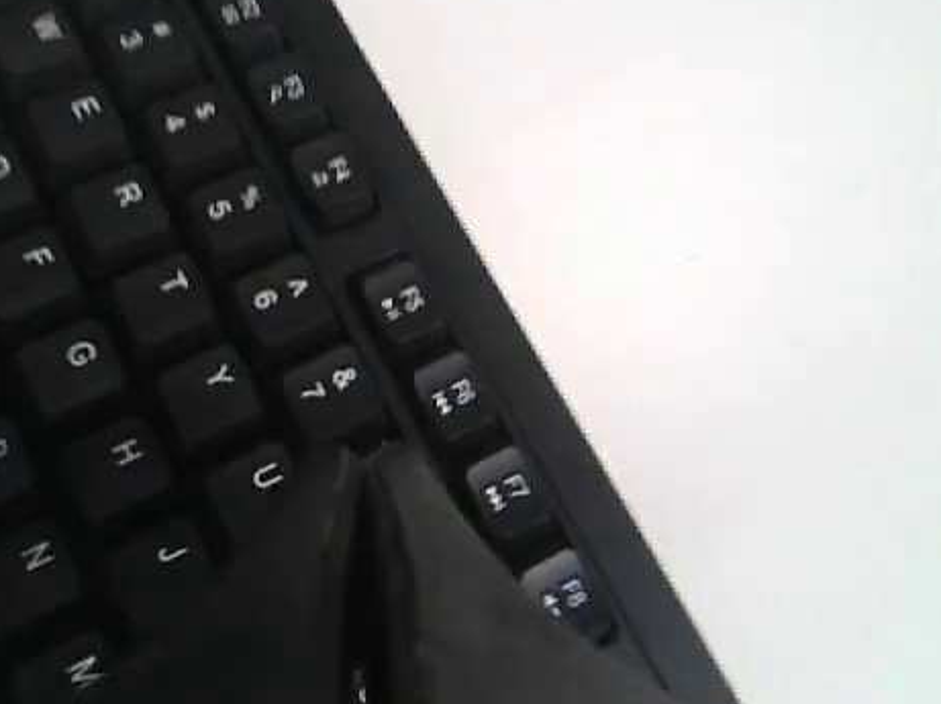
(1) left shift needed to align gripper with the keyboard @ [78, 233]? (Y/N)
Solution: Y
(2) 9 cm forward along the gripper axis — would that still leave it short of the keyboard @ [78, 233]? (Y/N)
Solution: N
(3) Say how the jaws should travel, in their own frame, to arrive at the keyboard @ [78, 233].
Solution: left 4.8 cm, up 2.1 cm, forward 6.9 cm
